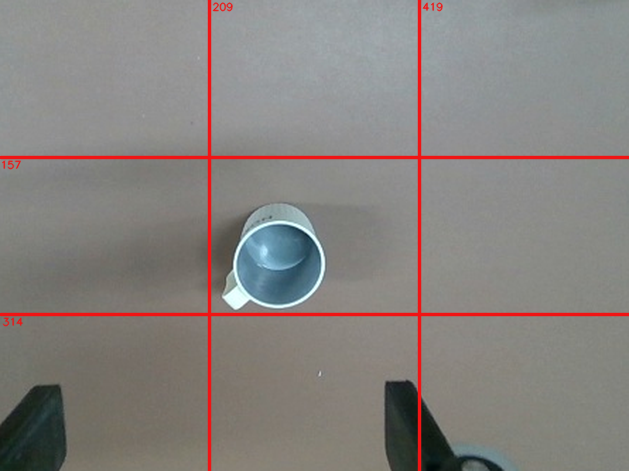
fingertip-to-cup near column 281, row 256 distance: 42.4 cm.
